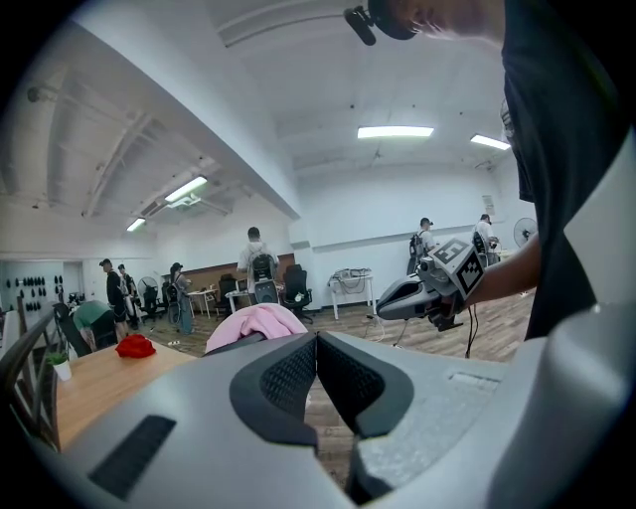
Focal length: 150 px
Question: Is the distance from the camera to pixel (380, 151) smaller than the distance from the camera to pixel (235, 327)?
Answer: No

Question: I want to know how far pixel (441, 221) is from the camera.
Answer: Around 2.89 m

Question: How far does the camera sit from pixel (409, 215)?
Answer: Around 3.00 m

